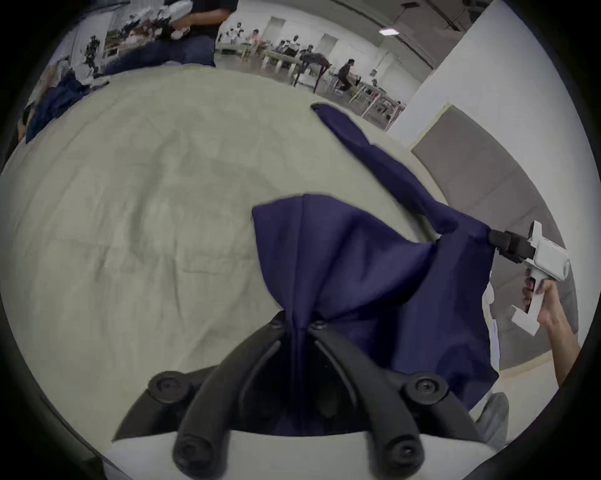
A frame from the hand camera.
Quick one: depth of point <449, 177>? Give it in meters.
0.564 m
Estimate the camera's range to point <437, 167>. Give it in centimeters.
61.9 cm
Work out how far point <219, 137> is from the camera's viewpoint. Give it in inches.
7.6 in
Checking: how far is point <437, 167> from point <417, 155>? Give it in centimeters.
14.9 cm
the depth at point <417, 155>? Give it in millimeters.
725 mm
